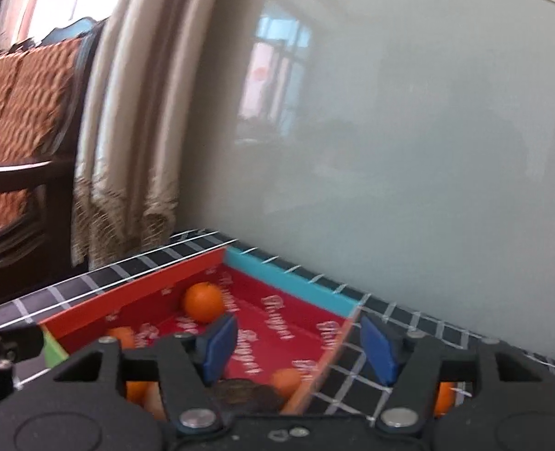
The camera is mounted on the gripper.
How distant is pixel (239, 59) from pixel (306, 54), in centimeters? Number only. 13.1
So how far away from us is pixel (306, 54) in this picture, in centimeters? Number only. 50.8
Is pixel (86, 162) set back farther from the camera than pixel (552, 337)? Yes
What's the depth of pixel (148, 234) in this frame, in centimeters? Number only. 60.8
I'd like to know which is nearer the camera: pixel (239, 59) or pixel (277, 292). pixel (277, 292)
